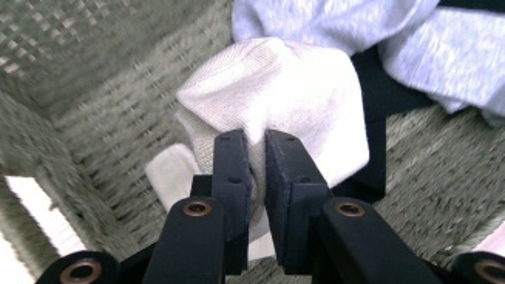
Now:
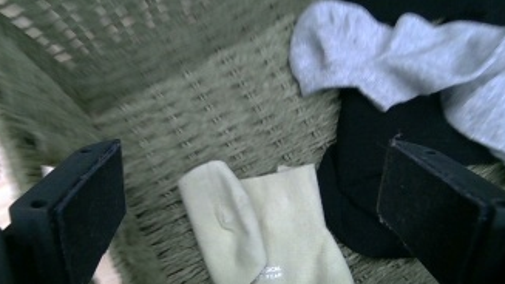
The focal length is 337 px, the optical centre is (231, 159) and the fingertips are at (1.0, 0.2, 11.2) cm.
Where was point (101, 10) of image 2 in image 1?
[37, 16]
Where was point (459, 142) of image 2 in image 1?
[399, 91]
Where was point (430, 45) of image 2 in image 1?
[361, 2]
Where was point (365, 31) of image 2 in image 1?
out of view
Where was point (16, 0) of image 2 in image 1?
out of view
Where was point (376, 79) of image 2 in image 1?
[314, 43]
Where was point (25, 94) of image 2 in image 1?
out of view
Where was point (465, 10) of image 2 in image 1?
out of view
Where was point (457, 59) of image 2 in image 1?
[386, 12]
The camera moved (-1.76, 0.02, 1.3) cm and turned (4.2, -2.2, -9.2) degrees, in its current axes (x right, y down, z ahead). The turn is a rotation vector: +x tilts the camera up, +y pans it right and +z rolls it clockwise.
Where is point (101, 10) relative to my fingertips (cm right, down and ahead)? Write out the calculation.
In image 1: (37, 16)
Lens distortion: small
Corrected for the turn = (37, 16) rotated by (-4.2, 2.2, 9.2) degrees = (81, 20)
Parallax in x = 81 - 101 = -20 px
Pixels from centre = 81 - 231 = -150 px
Depth = (focal length * move right - pixels from centre * move ahead) / parallax = (337 * (-1.76) - (-150) * 1.3) / (-20) = (-593.12 - (-195)) / (-20) = -398.12 / (-20) = 19.9 cm
Right of the camera: about -7.8 cm
Down from the camera: about -8.9 cm
Offset = (right, down, depth) - fingertips = (-7.8, -8.9, 19.9) - (1.0, 0.2, 11.2) = (-8.8, -9.1, 8.7) cm
Between the fingers? no
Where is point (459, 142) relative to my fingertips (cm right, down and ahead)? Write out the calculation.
In image 1: (399, 91)
Lens distortion: small
Corrected for the turn = (399, 91) rotated by (-4.2, 2.2, 9.2) degrees = (421, 144)
Parallax in x = 421 - 459 = -38 px
Pixels from centre = 421 - 231 = 190 px
Depth = (focal length * move right - pixels from centre * move ahead) / parallax = (337 * (-1.76) - 190 * 1.3) / (-38) = (-593.12 - 247) / (-38) = -840.12 / (-38) = 22.1 cm
Right of the camera = (x - centre x) * depth / focal length = (459 - 231) * 22.1 / 337 = 15.0 cm
Down from the camera = (y - centre y) * depth / focal length = (142 - 159) * 22.1 / 337 = -1.1 cm
Offset = (right, down, depth) - fingertips = (15.0, -1.1, 22.1) - (1.0, 0.2, 11.2) = (14.0, -1.3, 10.9) cm
Between the fingers? no
